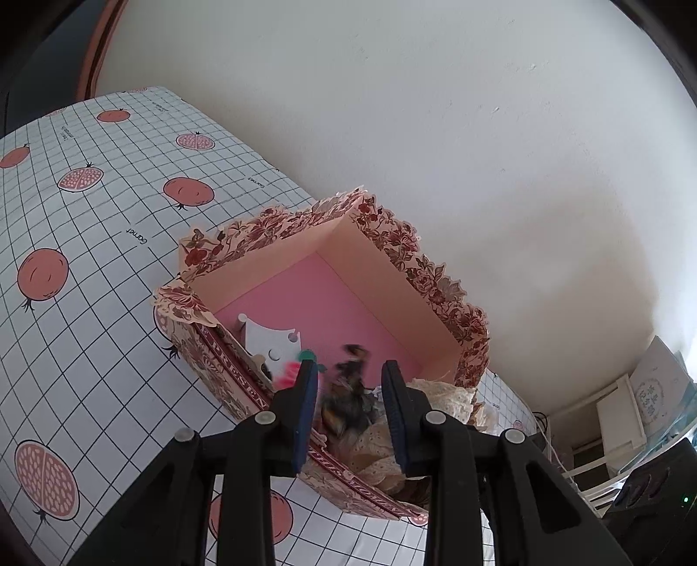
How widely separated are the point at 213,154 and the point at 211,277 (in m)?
0.284

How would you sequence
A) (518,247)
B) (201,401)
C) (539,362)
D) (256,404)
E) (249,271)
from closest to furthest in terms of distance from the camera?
(256,404) < (201,401) < (249,271) < (518,247) < (539,362)

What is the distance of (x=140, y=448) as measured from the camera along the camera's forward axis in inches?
4.69

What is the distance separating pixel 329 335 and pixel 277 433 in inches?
8.08

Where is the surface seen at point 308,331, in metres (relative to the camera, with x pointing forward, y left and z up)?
(0.264, 0.038, -0.036)

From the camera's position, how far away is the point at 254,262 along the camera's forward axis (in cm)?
20.5

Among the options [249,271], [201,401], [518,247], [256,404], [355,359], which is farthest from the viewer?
[518,247]

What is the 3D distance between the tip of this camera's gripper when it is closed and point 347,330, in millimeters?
165

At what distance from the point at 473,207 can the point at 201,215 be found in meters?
0.388

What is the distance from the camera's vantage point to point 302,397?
87 millimetres

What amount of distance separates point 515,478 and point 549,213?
17.42 inches

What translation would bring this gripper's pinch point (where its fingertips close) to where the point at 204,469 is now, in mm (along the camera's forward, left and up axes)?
(-72, 42, -17)

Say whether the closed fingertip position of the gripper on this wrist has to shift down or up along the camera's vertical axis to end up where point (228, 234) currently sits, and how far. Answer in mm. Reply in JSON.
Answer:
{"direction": "up", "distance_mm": 70}

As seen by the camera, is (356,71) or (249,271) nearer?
(249,271)

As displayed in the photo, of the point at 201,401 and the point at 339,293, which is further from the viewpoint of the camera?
the point at 339,293

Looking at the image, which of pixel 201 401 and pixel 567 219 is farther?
pixel 567 219

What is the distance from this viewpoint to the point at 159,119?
0.293m

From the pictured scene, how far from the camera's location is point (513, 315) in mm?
445

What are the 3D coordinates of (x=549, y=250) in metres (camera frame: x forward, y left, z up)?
(0.358, -0.348, 0.077)

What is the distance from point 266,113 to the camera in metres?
0.393

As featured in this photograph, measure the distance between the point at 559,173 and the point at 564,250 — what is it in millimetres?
135

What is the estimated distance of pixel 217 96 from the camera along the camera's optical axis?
39.1cm

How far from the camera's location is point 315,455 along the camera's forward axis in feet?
0.411

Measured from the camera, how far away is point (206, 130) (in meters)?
0.350

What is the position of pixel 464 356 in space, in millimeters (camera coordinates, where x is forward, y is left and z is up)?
(271, -130, -68)

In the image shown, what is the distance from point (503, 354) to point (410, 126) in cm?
48.0

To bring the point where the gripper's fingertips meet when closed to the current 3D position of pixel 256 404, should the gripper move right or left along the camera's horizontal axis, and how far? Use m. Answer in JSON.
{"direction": "left", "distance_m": 0.049}
